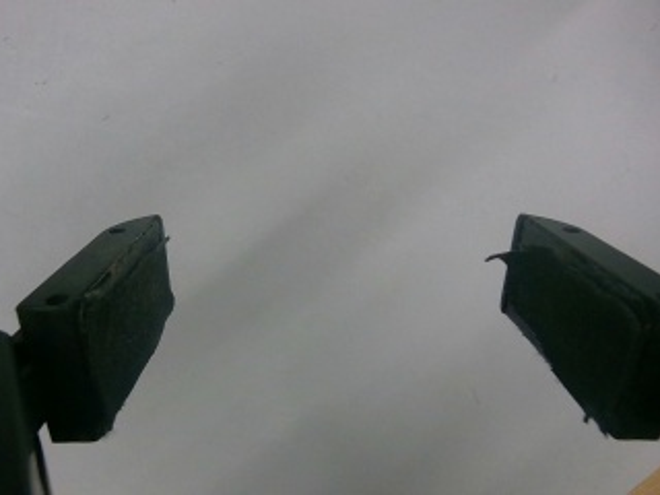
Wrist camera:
the surface at column 293, row 413 → the surface at column 232, row 269 length: 6.8 centimeters.
depth reading for the surface at column 448, row 54: 20.3 centimeters.
distance camera to the surface at column 642, row 112: 21.0 centimeters.
the surface at column 194, row 157–the surface at column 112, row 186 distance: 3.8 centimeters.
